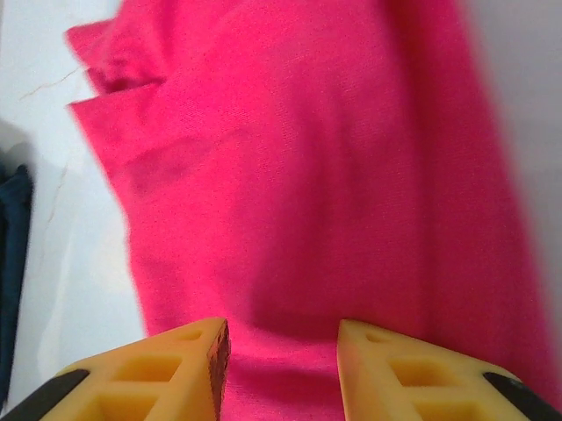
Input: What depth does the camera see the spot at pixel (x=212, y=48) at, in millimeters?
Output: roughly 131 millimeters
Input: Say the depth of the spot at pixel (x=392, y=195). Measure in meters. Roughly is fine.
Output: roughly 0.09 meters
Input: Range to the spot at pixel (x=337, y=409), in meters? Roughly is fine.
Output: roughly 0.10 meters
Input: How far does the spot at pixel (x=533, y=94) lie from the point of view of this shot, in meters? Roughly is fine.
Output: roughly 0.08 meters
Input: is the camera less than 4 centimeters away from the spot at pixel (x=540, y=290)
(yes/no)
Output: no
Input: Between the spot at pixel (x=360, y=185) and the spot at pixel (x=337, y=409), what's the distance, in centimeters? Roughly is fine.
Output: roughly 7 centimeters
